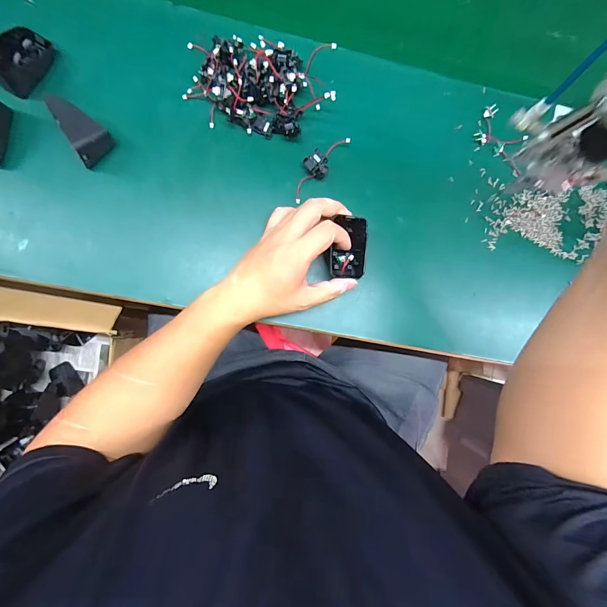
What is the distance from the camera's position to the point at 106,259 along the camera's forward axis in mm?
397

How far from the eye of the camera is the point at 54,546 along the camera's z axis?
215mm

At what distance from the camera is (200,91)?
0.39 m

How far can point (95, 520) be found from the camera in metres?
0.23

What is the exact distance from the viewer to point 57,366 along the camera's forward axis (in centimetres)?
69.1

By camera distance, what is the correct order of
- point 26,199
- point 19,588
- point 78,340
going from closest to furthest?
1. point 19,588
2. point 26,199
3. point 78,340

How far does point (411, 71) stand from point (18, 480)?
1.909ft

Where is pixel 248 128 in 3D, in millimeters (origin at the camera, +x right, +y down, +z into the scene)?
(-63, -203, 395)

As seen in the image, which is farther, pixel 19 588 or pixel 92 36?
pixel 92 36

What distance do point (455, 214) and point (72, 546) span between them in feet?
1.59

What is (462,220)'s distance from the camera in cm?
43.4

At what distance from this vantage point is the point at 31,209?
0.38 metres

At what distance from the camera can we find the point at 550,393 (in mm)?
268

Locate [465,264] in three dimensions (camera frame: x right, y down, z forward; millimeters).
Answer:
(209, -50, 439)

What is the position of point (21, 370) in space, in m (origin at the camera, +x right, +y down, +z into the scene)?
(-0.543, 0.128, 0.655)

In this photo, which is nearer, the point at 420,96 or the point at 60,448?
the point at 60,448

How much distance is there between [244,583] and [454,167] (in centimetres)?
46.5

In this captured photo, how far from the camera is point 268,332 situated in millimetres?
1055

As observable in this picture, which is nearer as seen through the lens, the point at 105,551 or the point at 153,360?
the point at 105,551

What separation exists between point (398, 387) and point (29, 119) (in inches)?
23.00

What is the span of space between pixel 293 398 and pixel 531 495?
259mm

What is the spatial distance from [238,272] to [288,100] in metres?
0.21

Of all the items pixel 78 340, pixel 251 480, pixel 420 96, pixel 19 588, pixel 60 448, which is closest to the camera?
pixel 19 588
